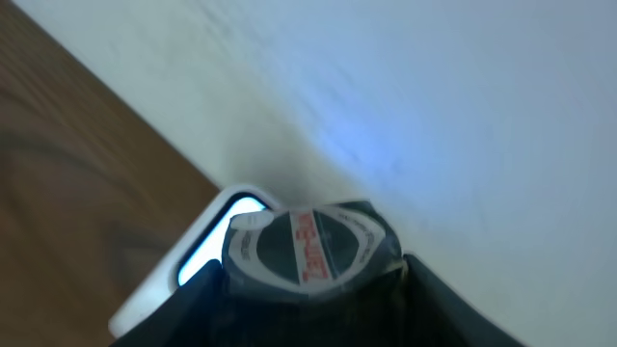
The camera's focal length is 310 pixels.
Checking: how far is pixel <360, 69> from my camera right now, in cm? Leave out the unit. 20.3
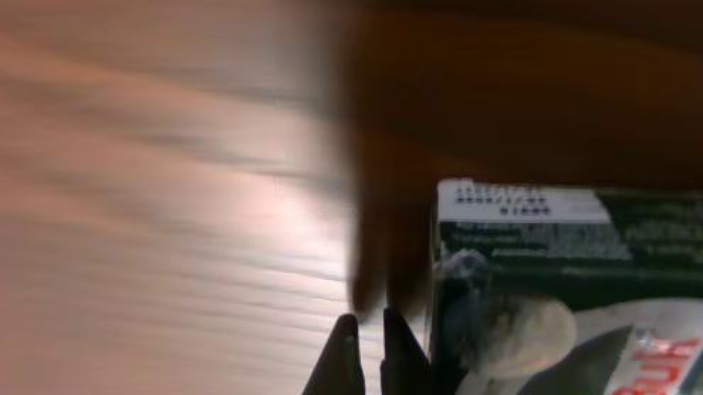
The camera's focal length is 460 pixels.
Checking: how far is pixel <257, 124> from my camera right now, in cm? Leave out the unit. 8.1
